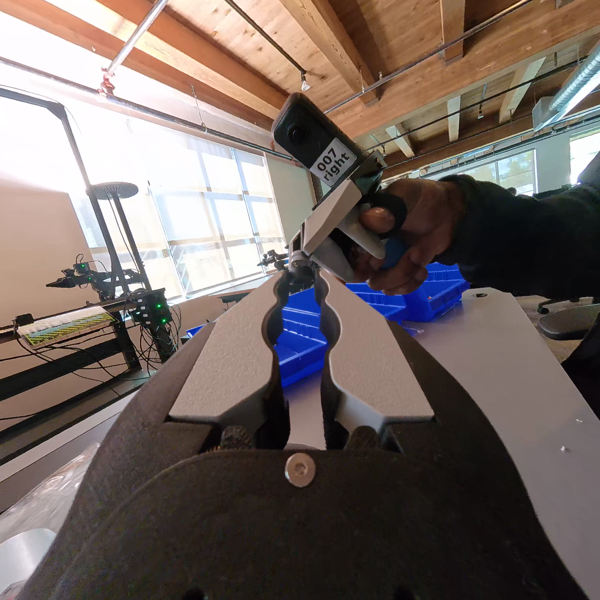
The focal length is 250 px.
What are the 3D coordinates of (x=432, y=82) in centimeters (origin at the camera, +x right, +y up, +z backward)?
(203.9, 332.8, -386.0)

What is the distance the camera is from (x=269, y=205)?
4.575 metres

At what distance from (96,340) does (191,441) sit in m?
2.460

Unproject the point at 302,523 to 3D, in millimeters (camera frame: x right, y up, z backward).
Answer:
(1, -39, -43)

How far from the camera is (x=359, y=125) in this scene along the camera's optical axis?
4.558m

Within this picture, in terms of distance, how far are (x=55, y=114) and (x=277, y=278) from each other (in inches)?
76.66

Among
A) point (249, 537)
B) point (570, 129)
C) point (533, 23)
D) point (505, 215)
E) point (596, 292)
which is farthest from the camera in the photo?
point (570, 129)

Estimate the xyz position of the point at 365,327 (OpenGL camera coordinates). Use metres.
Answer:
(0.024, -0.010, -0.092)

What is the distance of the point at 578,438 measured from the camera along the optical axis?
0.232 m

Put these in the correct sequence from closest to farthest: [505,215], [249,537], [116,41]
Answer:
[249,537] → [505,215] → [116,41]

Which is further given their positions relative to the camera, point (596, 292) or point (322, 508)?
point (596, 292)

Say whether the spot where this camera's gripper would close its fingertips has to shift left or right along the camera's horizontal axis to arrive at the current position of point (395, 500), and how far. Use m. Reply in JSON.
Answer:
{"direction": "right", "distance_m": 0.017}

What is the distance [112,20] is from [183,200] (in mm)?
1512

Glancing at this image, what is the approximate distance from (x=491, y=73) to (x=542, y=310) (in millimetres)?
3736

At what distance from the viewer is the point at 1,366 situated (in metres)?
1.641

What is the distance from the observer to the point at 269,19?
2715 mm

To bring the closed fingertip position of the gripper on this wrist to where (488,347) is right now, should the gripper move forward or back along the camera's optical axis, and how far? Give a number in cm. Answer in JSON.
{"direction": "forward", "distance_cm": 26.1}

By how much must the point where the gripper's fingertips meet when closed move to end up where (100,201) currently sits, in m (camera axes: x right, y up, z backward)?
(-1.864, 0.905, -2.199)

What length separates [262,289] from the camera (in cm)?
11.4

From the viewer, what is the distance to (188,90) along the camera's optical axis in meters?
3.076

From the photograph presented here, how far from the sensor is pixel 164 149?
2.984 metres

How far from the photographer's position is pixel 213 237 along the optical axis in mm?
3498

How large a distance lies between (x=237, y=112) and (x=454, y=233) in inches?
180.67

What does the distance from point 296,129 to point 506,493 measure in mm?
269

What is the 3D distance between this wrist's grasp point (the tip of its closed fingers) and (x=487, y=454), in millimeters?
116

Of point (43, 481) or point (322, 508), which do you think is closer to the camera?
point (322, 508)
